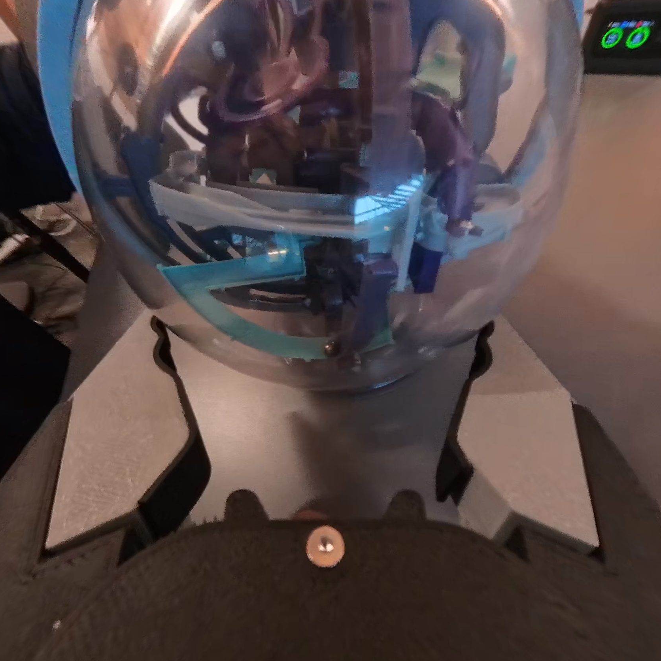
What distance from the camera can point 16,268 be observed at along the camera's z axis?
1.662 meters

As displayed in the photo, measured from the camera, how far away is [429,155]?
6.6cm

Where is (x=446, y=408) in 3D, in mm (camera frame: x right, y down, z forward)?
(62, 40, 170)

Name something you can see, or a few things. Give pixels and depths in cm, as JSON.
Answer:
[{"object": "ball", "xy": [314, 153], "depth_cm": 6.8}]

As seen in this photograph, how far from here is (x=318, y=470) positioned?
0.543 ft

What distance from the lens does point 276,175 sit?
7.1cm

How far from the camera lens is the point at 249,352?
0.100 metres

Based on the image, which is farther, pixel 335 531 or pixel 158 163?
pixel 158 163

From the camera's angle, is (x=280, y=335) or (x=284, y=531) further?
(x=280, y=335)

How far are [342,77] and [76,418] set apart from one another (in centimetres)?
9.6

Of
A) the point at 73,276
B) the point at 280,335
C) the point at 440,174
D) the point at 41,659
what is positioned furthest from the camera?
the point at 73,276

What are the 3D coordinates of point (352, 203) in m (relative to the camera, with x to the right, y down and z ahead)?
(0.005, -0.028, 0.070)

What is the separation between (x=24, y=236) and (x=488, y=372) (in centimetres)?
229.4

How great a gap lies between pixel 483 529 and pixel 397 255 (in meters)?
0.061

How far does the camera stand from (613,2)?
0.867 ft

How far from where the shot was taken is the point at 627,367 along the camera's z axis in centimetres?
16.5

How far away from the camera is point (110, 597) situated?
4.4 cm

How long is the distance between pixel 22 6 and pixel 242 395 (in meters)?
0.206
